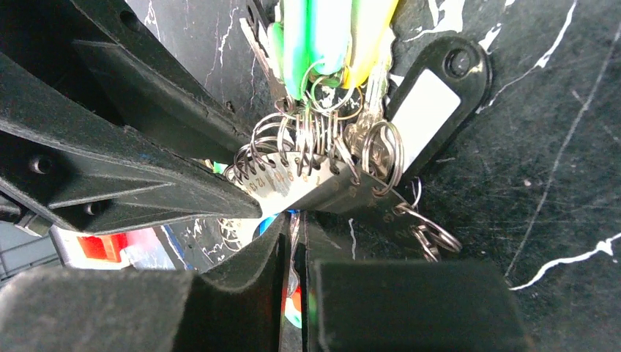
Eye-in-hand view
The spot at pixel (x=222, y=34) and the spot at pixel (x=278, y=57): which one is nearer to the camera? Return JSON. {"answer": "spot at pixel (x=278, y=57)"}
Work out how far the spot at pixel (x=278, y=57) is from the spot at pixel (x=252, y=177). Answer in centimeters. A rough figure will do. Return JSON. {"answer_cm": 5}
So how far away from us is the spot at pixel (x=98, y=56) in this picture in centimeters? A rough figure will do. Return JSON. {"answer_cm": 11}
